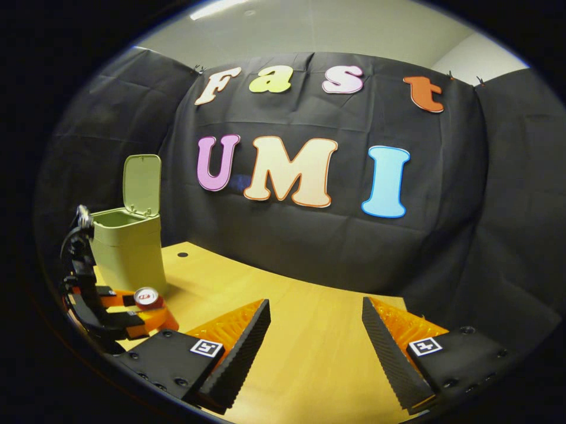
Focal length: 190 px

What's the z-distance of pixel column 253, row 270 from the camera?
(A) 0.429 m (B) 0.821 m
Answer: B
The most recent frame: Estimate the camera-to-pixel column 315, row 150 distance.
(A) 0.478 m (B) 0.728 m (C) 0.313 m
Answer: B
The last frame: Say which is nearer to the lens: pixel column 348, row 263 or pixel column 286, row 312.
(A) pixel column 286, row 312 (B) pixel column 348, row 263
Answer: A
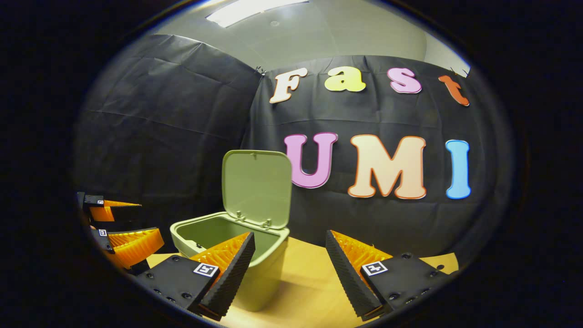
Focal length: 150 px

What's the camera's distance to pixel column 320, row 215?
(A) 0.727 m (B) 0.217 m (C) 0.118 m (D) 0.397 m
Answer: A
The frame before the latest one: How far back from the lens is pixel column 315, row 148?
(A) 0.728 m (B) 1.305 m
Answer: A
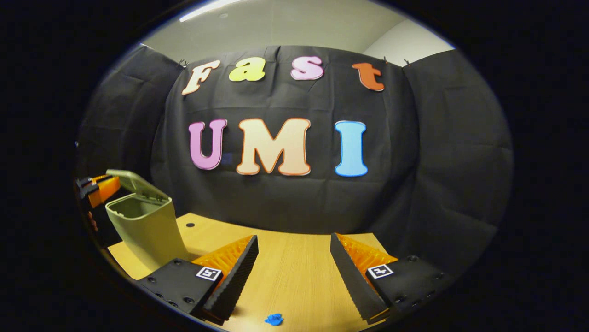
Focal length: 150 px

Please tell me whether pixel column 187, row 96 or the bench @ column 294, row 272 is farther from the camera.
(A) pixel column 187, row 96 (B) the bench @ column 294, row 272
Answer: A
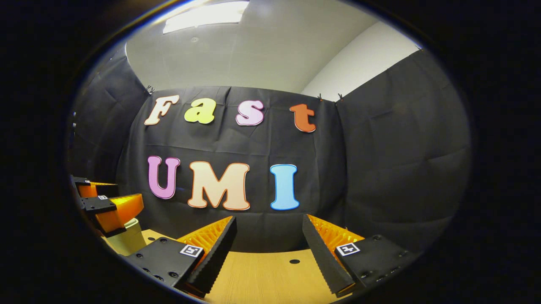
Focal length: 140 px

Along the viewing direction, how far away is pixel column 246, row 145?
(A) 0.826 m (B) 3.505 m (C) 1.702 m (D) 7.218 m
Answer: A
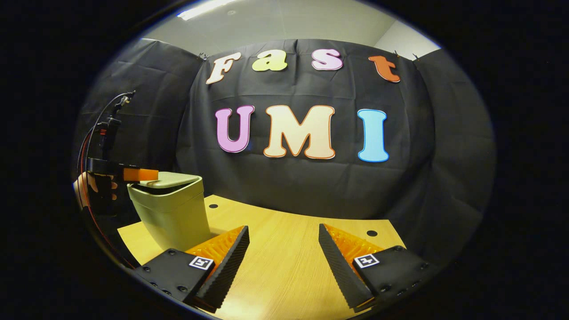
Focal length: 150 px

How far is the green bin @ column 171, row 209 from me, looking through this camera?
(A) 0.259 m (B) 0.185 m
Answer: A
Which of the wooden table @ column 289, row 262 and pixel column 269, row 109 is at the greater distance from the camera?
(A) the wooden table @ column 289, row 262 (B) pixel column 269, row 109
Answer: B
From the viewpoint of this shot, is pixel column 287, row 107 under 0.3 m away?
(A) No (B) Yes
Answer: A
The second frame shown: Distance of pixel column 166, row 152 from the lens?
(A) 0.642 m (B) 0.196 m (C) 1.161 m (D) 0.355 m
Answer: A
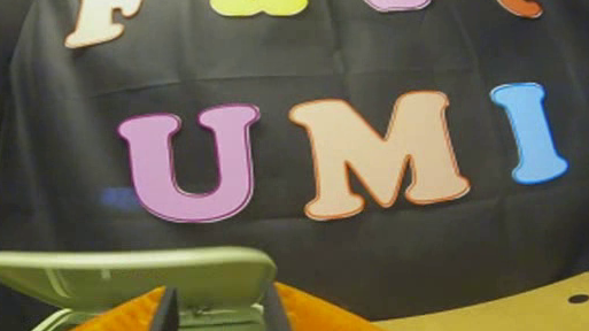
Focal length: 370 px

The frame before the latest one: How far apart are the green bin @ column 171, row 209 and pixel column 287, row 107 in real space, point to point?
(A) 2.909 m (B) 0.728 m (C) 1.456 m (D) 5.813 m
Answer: B
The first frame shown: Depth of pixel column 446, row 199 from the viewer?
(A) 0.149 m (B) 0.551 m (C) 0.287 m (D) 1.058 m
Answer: B
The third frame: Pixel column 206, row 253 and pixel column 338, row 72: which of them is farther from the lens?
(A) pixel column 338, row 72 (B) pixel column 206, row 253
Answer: A
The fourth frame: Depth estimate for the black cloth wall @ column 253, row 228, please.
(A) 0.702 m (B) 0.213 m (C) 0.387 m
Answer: A
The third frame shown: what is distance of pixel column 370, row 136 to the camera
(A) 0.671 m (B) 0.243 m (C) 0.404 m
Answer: A
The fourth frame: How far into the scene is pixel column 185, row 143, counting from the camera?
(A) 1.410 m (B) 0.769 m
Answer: B
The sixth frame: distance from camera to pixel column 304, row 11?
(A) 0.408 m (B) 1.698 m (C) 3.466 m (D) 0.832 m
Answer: D
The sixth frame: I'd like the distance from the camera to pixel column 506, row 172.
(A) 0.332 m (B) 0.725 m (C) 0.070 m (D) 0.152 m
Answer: B
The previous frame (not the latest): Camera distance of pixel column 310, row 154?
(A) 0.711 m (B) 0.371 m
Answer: A
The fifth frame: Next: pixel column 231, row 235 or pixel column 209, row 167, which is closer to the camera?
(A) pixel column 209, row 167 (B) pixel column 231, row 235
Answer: B
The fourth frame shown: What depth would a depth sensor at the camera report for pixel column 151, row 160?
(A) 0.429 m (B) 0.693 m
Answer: B
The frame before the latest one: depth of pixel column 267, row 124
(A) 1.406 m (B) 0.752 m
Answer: B
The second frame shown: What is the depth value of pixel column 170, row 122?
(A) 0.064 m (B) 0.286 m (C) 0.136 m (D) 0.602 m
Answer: D
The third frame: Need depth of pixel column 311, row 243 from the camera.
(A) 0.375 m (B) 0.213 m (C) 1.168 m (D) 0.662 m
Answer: D
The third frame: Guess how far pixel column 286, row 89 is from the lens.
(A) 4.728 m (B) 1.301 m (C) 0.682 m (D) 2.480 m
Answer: C
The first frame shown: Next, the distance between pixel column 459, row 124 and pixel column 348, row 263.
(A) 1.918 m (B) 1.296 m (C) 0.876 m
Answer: C
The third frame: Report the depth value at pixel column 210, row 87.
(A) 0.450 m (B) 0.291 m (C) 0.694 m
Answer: C
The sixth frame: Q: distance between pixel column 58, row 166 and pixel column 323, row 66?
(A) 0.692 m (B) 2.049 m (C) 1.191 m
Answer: A
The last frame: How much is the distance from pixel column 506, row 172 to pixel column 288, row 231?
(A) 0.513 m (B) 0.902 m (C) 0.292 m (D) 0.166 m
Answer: A
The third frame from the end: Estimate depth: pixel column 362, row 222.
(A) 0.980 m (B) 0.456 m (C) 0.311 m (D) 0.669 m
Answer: D
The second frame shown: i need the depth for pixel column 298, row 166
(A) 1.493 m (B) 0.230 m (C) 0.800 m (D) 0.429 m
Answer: C
